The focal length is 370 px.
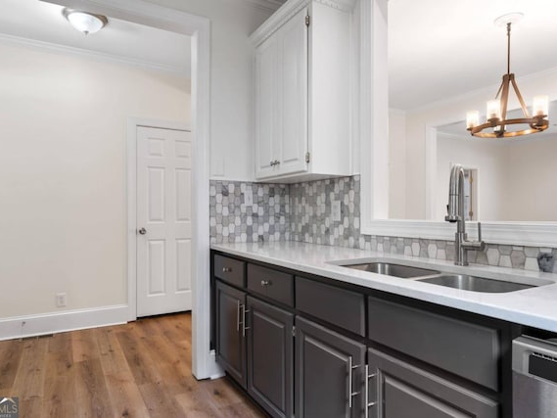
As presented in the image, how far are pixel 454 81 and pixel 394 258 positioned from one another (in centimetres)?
387

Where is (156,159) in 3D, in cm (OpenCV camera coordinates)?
(-128, -52, 379)

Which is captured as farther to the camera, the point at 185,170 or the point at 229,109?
the point at 185,170

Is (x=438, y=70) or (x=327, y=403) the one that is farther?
(x=438, y=70)

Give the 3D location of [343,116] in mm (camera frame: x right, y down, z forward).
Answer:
(383, -547, 2186)

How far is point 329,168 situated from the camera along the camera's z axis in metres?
2.14

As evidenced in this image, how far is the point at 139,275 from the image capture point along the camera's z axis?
12.1 ft

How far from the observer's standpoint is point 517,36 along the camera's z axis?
355 centimetres

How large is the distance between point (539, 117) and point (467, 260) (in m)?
2.30

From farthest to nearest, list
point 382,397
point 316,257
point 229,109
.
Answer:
point 229,109, point 316,257, point 382,397

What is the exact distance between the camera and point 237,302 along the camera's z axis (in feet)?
6.88

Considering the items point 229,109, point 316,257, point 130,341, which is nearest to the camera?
point 316,257

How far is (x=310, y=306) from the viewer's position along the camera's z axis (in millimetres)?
1519

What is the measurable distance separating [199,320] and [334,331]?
1267 mm

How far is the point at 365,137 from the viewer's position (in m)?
2.14

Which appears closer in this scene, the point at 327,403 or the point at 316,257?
the point at 327,403

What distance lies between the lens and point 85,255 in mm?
3421

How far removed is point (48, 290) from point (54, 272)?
0.53 ft

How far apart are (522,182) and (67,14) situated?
6.57 metres

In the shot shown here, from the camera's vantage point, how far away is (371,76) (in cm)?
212

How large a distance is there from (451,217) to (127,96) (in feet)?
10.7

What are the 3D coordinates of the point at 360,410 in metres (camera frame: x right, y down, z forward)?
(0.28, 0.69, 1.26)

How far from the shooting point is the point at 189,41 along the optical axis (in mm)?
3310
